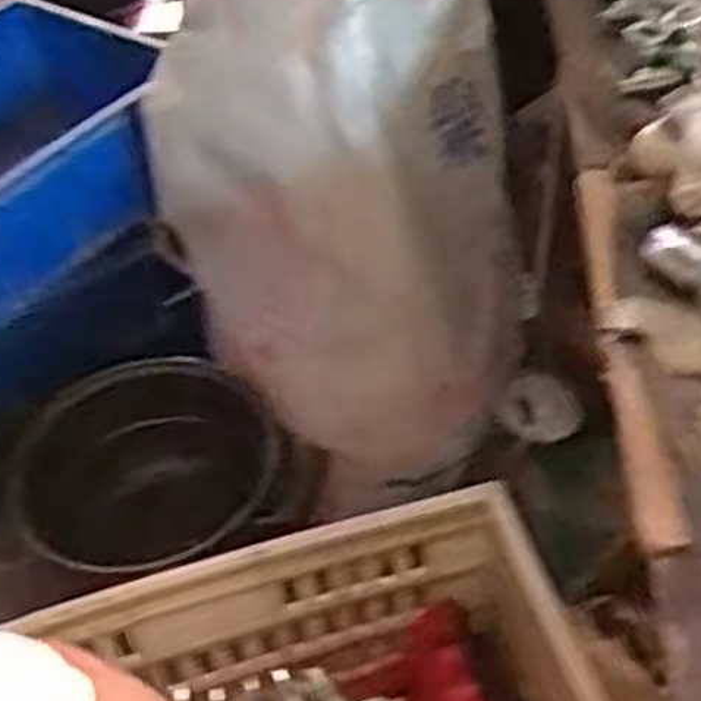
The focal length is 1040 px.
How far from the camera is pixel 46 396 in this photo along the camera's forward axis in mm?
1136

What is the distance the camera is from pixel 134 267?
123.1 centimetres

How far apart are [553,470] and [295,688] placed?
411 mm

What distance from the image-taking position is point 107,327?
1.218 meters

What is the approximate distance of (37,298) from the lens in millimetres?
1083

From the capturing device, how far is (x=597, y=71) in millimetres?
789

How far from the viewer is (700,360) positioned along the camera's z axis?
562 mm

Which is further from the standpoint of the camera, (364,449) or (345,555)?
(364,449)

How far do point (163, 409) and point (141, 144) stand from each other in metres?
0.311

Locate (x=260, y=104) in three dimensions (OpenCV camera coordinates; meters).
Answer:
(-0.084, -0.231, 0.973)

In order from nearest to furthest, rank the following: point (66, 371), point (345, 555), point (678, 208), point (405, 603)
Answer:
point (678, 208) → point (345, 555) → point (405, 603) → point (66, 371)

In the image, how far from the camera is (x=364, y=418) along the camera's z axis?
42.92 inches

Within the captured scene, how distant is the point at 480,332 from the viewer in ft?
3.363

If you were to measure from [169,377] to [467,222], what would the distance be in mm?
429

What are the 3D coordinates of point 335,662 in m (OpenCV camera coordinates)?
(-0.013, 0.289, 0.992)

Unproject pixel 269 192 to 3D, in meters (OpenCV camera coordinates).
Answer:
(-0.081, -0.158, 1.043)

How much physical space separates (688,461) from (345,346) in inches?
23.37

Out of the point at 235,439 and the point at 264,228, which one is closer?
the point at 264,228

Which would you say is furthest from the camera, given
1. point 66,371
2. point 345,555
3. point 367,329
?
point 66,371

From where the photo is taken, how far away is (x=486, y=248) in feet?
3.282

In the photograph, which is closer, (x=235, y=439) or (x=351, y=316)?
(x=351, y=316)

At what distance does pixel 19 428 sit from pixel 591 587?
2.017 feet
